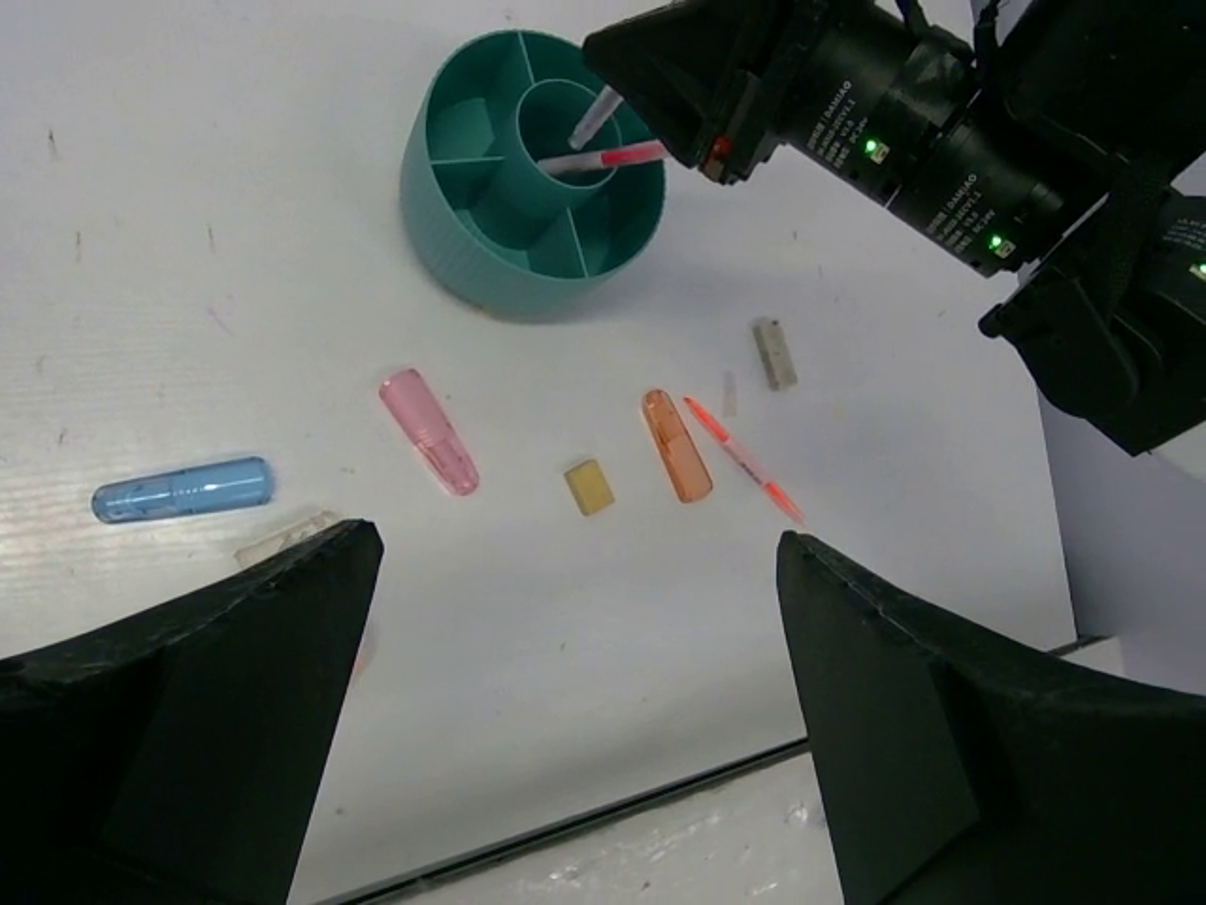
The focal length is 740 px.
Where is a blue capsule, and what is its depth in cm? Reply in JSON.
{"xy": [183, 491], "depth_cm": 39.0}
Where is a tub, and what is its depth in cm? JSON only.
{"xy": [534, 174], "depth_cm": 39.3}
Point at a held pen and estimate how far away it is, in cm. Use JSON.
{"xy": [588, 123], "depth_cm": 39.5}
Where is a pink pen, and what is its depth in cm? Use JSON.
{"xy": [607, 159], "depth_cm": 40.2}
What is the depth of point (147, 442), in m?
0.396
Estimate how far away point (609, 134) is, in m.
0.418
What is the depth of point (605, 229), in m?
0.506
